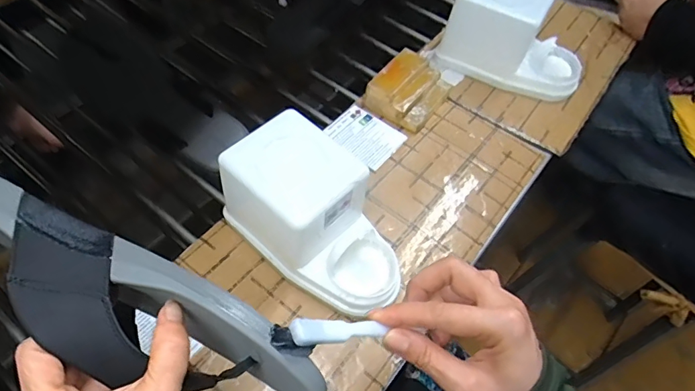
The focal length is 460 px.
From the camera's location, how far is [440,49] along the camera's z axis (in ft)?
2.253

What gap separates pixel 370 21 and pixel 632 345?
0.929 m

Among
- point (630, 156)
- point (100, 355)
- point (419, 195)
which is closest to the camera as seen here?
point (100, 355)

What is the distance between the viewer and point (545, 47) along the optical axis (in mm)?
670

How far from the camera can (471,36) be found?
0.647 metres

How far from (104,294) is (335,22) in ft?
2.055

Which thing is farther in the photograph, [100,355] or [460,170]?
[460,170]

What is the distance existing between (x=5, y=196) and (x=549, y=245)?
1.377 meters

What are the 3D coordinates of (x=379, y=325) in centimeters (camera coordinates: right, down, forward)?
(1.9, 8.0, 28.3)

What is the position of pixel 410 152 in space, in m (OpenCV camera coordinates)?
(0.075, -0.052, 0.577)

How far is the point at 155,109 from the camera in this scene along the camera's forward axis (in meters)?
0.567

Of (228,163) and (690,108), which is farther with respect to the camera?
(690,108)

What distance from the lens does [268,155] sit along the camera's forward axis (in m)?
0.419

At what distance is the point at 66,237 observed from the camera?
0.819 ft

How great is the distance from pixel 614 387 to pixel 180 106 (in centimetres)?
131.0

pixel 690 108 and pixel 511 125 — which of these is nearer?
pixel 511 125

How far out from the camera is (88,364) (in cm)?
23.2

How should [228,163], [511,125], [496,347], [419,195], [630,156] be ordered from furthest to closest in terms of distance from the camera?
[630,156] > [511,125] > [419,195] > [228,163] > [496,347]

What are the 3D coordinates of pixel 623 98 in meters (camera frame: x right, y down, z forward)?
(0.450, -0.158, 0.803)

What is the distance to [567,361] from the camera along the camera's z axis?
1.323m

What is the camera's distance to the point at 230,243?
0.473 metres

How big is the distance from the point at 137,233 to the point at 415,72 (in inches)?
24.54

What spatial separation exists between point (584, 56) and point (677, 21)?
15.8cm
